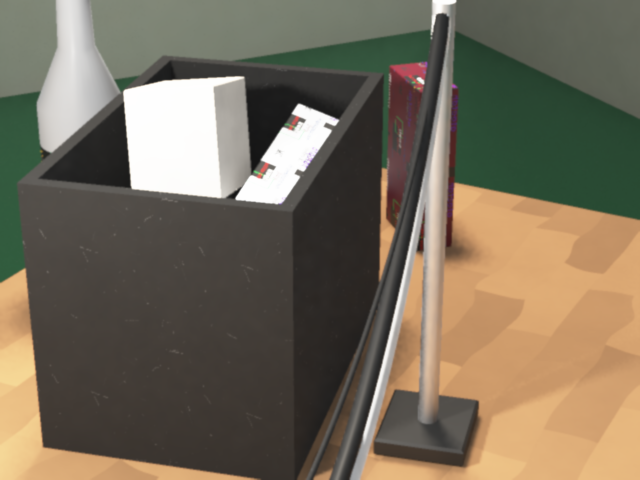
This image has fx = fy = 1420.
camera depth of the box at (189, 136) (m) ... 1.052
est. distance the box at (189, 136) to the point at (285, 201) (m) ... 0.123
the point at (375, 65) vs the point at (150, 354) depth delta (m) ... 3.790
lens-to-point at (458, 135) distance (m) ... 4.219
